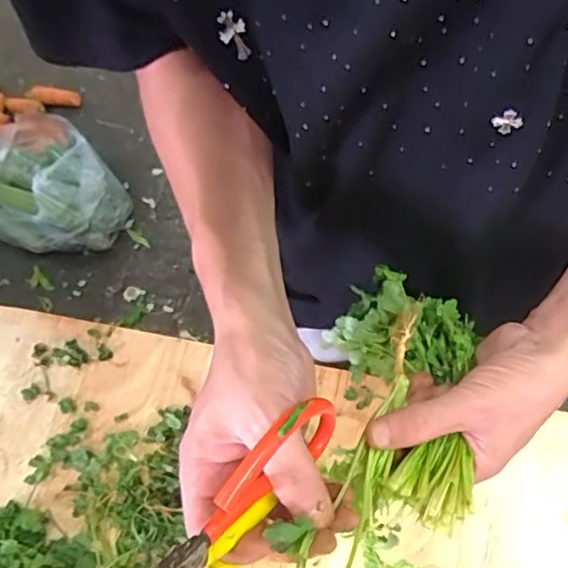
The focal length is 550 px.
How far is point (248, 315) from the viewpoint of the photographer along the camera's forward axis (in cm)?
31.1

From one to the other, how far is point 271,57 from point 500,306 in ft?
0.71

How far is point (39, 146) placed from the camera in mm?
1656

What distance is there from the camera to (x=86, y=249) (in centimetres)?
164.3

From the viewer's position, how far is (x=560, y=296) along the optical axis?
0.32 m

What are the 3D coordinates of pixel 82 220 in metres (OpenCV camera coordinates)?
(-0.482, -0.128, 1.550)

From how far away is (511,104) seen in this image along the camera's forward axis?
0.29 m

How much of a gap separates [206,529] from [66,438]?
439 mm

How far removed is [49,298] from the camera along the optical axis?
1589 mm

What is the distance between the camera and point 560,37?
0.857 ft

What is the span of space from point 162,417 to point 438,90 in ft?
1.47

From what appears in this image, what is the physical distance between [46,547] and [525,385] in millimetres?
514

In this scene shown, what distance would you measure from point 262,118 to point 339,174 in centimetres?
6.1

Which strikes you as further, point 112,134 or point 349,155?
point 112,134

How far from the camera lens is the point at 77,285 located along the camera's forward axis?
5.255ft

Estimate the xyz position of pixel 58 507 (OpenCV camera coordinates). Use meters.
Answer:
(-0.232, 0.242, 0.587)

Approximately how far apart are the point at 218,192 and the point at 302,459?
6.91 inches

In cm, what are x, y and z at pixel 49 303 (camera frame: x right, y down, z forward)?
(-58.8, 8.0, 157.6)

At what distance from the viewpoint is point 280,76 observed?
346 mm
